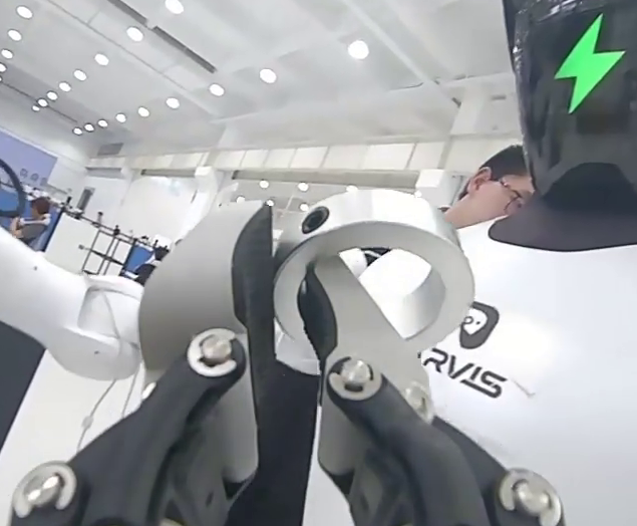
[request] camera to pixel (189,456) distance pls
(A) 0.07 meters
(B) 0.18 meters
(C) 0.12 meters
[reply] A
[request] Of the two, pixel (440,59) and pixel (34,87), which is closest to the camera?
(A) pixel (440,59)
(B) pixel (34,87)
[reply] A
[request] What is the range offset of pixel (250,101) behind pixel (552,508)?
(A) 17.67 meters
(B) 8.12 meters
(C) 11.98 meters
[reply] B
[request] Tell me if pixel (358,405) is farther away than pixel (161,36).
(A) Yes
(B) No
[reply] B
[request] If I drew a straight line from pixel (440,59) to pixel (358,405), how long would it be?
(A) 11.81 meters
(B) 3.83 meters
(C) 20.73 meters
(D) 6.73 meters
[reply] D
